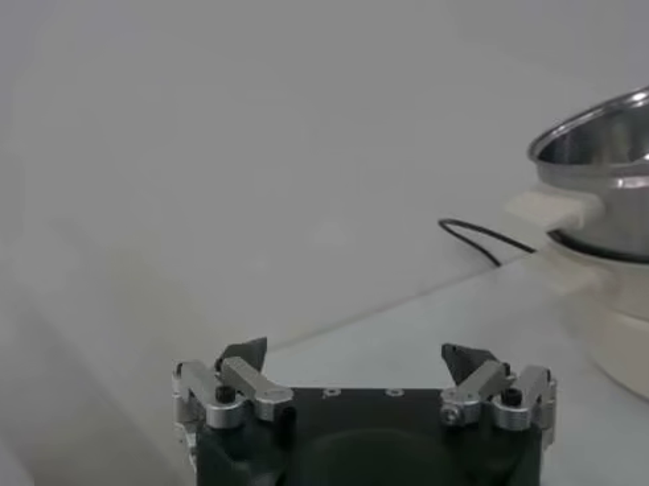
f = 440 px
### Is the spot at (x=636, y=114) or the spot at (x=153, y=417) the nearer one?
the spot at (x=636, y=114)

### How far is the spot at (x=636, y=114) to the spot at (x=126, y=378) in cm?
approx. 80.6 centimetres

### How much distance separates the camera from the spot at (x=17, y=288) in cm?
approx. 67.2 centimetres

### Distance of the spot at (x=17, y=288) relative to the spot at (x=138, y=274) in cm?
approx. 18.7 centimetres

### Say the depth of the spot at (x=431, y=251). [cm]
approx. 68.4 centimetres

